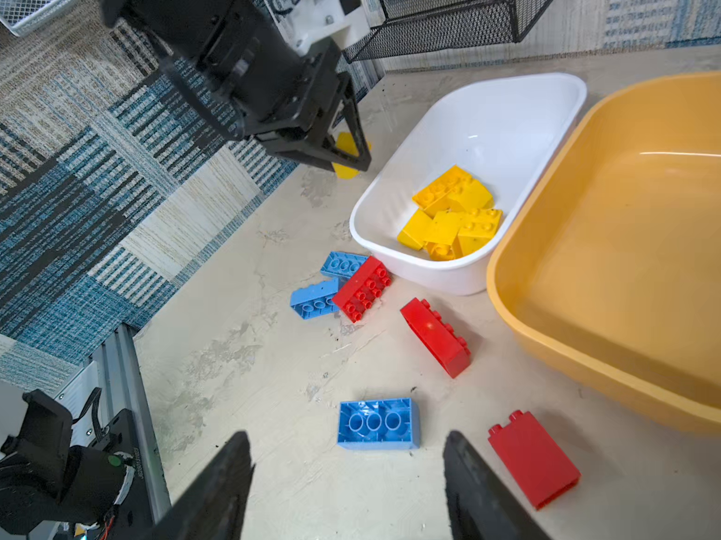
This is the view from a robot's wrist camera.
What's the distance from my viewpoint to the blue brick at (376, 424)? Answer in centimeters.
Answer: about 26.4 cm
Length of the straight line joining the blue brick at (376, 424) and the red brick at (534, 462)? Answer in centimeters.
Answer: about 11.6 cm
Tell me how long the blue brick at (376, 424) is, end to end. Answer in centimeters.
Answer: about 6.9 cm
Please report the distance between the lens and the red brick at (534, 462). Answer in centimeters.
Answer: about 18.8 cm
